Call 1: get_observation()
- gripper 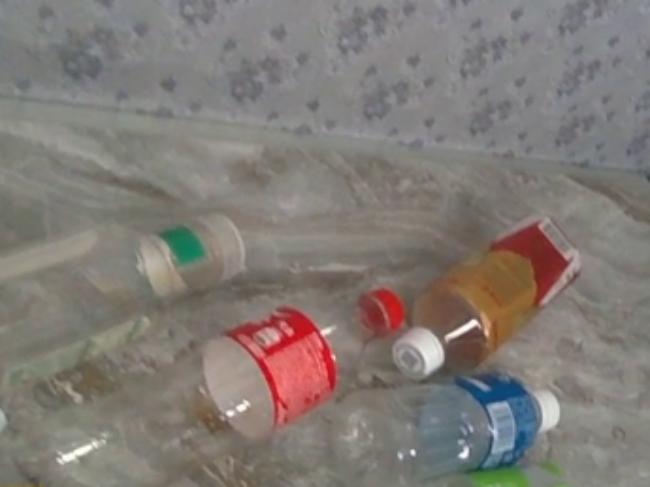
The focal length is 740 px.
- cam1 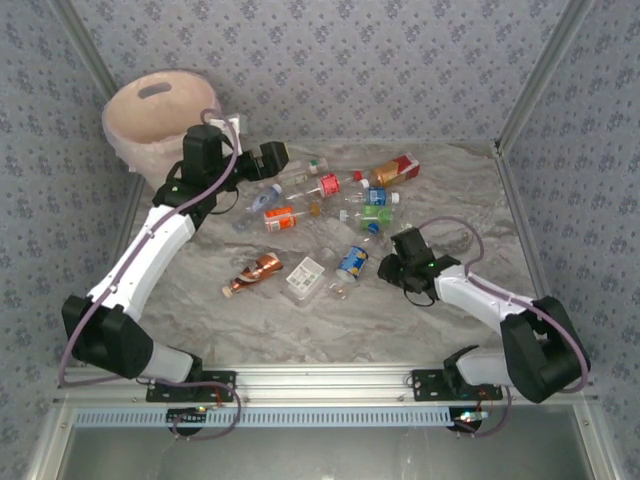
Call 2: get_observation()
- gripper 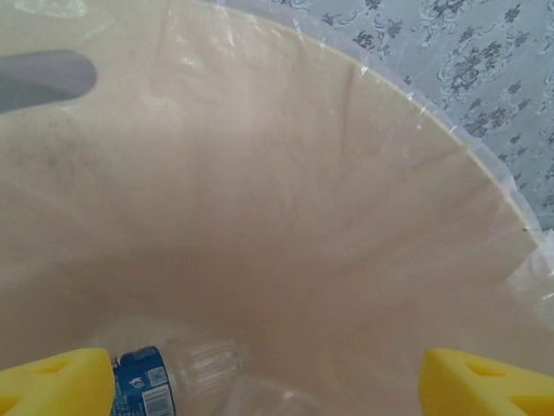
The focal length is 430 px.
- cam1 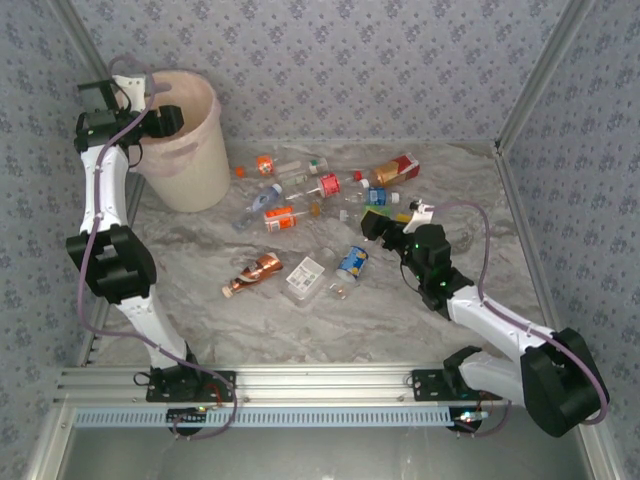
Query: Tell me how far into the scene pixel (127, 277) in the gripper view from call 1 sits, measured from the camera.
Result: Around 44.4 cm
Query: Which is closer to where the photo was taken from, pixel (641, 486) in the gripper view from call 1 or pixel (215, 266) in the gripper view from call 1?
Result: Pixel (215, 266) in the gripper view from call 1
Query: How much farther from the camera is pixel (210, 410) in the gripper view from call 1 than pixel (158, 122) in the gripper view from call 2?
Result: 21.0 cm
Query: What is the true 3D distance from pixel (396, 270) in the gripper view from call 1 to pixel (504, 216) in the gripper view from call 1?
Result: Around 14.8 cm
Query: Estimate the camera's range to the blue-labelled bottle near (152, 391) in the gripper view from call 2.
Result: Around 30.2 cm
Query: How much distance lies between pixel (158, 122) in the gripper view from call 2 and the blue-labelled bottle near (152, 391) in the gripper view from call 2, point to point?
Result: Around 19.6 cm
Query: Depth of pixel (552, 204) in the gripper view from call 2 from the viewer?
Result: Around 61.5 cm
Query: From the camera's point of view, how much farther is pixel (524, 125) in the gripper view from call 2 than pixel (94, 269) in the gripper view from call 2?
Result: Around 14.8 cm
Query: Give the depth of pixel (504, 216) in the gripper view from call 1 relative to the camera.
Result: Around 65.3 cm
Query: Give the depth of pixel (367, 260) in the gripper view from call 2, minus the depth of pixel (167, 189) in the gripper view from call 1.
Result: -29.1 cm
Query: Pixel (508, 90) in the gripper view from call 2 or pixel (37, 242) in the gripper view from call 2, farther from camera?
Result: Pixel (508, 90) in the gripper view from call 2
